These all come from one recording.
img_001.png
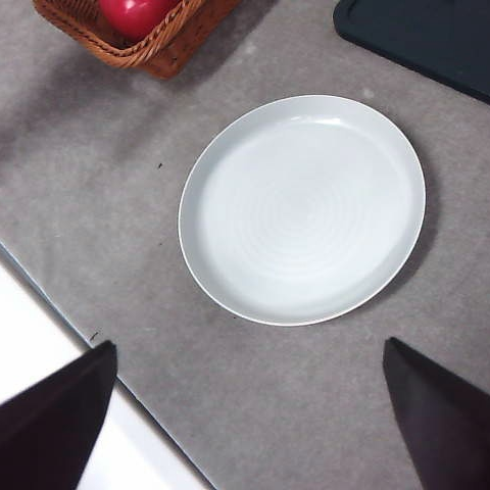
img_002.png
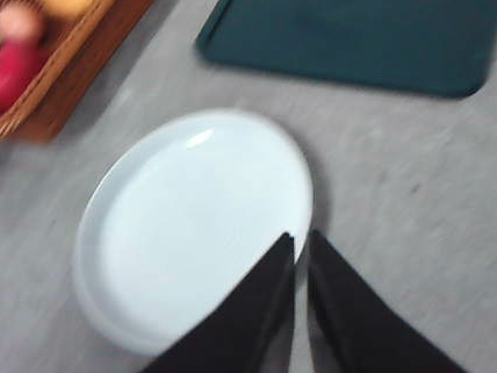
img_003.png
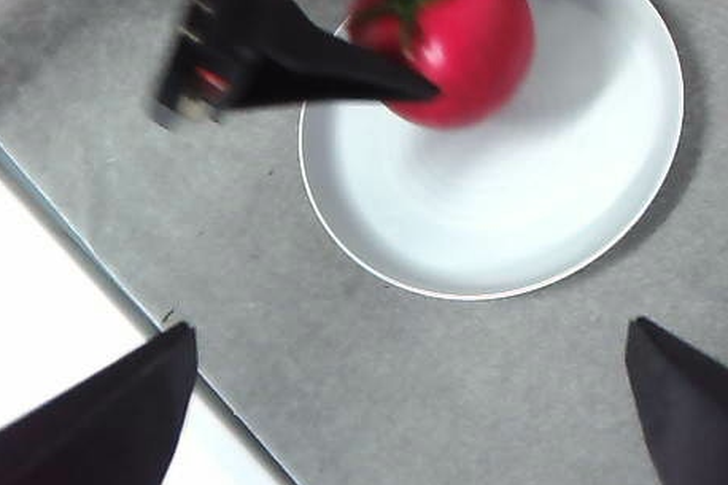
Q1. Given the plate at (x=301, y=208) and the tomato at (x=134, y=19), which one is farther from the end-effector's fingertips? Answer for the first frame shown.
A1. tomato

